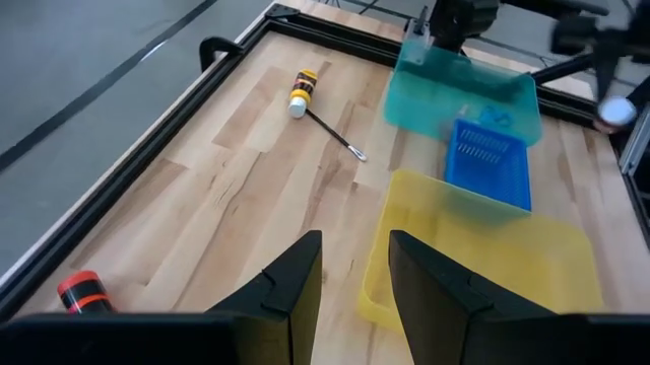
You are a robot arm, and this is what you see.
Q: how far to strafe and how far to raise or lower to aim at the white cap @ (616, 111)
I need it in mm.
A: 305 millimetres to the right / 11 millimetres up
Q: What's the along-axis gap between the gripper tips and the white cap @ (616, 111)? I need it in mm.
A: around 267 millimetres
